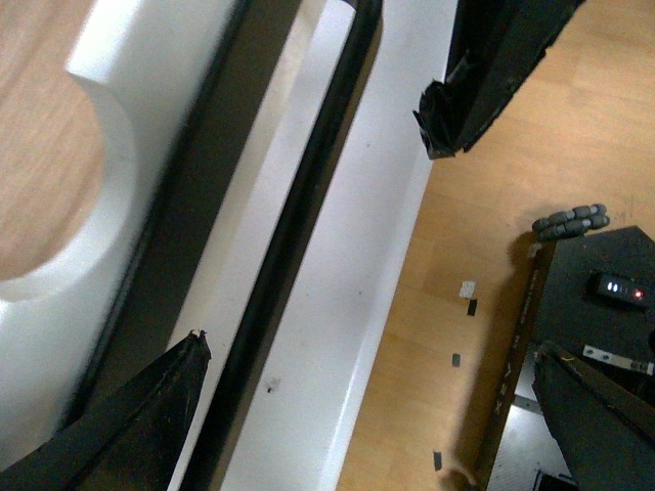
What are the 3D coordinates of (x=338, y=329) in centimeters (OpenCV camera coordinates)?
(0.7, 4.9, 25.6)

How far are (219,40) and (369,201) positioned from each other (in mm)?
183

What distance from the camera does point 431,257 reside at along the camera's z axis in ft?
3.22

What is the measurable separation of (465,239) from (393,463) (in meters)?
0.55

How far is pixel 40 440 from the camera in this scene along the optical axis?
8.4 cm

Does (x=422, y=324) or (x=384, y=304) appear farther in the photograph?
(x=422, y=324)

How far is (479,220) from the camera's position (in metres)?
0.97

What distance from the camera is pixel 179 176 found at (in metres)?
0.09

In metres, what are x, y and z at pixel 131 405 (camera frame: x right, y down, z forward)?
(-0.035, 0.028, 0.073)

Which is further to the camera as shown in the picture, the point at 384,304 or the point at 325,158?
the point at 384,304

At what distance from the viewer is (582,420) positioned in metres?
0.08

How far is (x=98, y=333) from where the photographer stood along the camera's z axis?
0.291 feet

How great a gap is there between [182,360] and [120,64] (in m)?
0.06

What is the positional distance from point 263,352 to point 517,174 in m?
1.01

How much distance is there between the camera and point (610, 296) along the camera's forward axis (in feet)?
2.50

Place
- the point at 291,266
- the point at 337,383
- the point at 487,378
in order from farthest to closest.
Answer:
the point at 487,378 → the point at 337,383 → the point at 291,266

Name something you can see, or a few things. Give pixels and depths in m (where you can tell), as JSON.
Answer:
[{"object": "half-round notch", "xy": [50, 183]}, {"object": "wide white-fronted wooden drawer", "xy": [349, 287], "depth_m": 0.259}, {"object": "long black bar handle", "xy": [322, 133], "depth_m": 0.111}]

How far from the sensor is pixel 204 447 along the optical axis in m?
0.10
